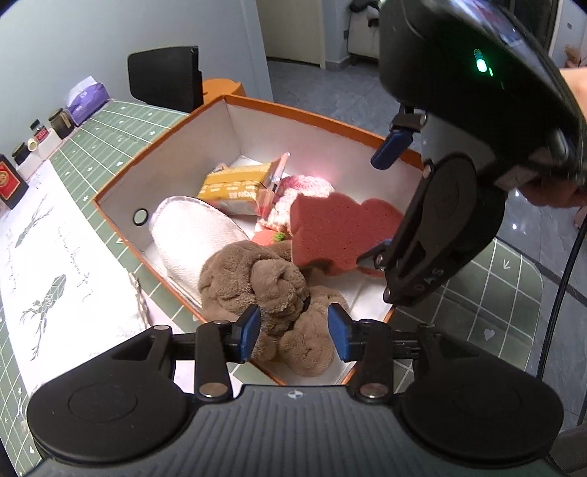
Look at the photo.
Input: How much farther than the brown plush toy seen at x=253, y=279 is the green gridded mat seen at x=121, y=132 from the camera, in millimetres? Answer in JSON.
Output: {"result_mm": 333}
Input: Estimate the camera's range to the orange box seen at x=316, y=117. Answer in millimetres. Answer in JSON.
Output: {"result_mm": 261}
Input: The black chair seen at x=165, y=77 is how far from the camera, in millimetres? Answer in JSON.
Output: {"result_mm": 552}
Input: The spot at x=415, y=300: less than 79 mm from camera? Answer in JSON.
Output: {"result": false}
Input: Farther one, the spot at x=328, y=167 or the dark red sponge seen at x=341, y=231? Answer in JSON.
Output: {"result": "spot at x=328, y=167"}
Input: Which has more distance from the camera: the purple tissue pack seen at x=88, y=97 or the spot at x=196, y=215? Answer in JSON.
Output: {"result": "purple tissue pack seen at x=88, y=97"}
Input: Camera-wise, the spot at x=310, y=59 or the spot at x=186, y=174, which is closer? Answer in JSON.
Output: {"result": "spot at x=186, y=174"}
